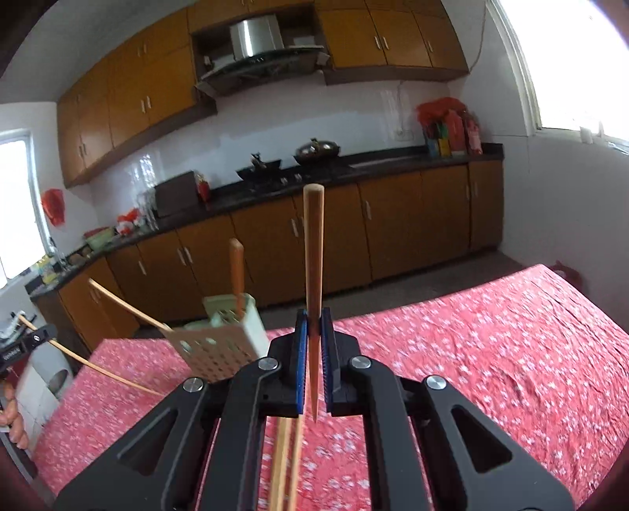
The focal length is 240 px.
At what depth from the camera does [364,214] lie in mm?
1395

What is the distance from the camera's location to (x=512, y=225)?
1.374m

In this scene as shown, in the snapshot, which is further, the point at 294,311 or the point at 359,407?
the point at 294,311

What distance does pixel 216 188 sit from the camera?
180.1 cm

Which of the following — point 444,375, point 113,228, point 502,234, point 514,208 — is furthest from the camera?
point 113,228

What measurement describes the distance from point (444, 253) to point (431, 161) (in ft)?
2.102

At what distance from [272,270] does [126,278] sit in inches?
46.13

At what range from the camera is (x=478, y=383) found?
9.45 inches

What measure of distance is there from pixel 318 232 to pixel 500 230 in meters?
2.038

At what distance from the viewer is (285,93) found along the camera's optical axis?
1.563m

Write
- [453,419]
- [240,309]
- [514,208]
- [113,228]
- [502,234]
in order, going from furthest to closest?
[113,228] > [502,234] > [514,208] > [240,309] > [453,419]

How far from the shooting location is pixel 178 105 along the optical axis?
1209 millimetres

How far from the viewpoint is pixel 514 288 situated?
1.246 feet

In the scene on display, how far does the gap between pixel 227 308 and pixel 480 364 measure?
1.234 ft

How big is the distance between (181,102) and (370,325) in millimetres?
1708

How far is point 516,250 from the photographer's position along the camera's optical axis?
137.4 cm

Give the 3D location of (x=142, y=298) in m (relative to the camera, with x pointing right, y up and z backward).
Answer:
(-1.326, -0.334, -1.510)

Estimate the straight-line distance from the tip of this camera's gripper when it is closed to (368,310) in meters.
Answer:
1.348

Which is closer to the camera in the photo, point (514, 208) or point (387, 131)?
point (514, 208)

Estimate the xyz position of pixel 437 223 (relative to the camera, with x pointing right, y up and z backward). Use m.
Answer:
(0.812, 0.212, -1.441)

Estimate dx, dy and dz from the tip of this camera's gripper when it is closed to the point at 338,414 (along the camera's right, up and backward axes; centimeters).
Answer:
(0.7, -1.5, 6.3)

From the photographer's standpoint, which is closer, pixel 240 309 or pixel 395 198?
pixel 240 309

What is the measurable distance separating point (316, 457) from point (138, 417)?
313 mm

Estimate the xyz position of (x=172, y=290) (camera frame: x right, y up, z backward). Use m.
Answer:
(-0.997, -0.244, -1.496)

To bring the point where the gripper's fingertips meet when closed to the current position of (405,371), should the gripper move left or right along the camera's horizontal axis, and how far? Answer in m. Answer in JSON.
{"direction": "right", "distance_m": 0.130}

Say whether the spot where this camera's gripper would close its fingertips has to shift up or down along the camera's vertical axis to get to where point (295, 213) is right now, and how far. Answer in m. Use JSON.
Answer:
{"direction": "up", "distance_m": 0.275}

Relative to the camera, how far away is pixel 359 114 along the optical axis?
165.8 centimetres
